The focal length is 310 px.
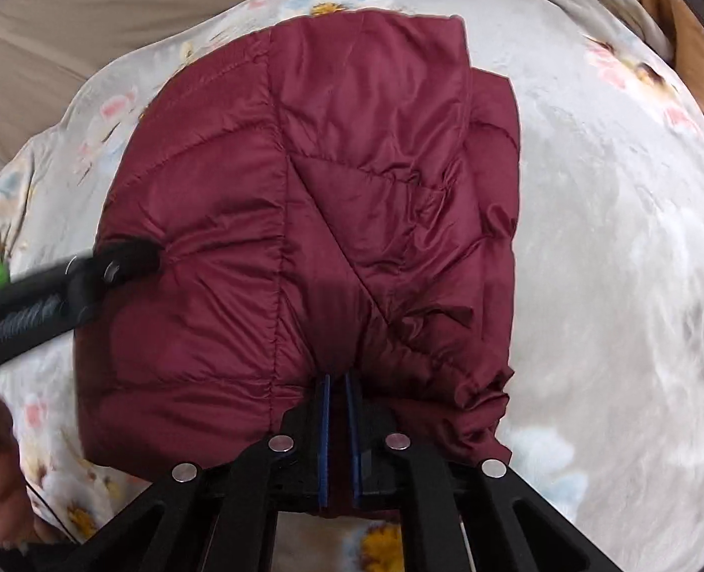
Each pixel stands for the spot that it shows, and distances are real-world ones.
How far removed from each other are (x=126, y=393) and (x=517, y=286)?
0.208 m

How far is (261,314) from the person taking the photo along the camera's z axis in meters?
0.113

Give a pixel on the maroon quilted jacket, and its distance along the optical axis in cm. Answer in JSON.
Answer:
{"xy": [313, 219], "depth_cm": 12.1}

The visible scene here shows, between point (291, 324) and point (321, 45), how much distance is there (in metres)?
0.147

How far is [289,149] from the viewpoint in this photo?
0.126m

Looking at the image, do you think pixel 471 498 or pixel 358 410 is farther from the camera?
pixel 358 410

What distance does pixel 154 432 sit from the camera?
0.097 meters

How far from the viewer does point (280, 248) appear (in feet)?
0.388

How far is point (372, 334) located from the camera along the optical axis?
115 millimetres

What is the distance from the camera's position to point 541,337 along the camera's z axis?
146mm

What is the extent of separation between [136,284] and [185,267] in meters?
0.030

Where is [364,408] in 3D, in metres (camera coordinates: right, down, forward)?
(0.004, 0.037, 0.089)

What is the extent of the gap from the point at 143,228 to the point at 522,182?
0.754 feet

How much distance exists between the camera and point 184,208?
12.1 cm

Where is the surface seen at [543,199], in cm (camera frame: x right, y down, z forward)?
(13.0, -6.0, 17.5)

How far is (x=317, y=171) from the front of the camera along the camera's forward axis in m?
0.124
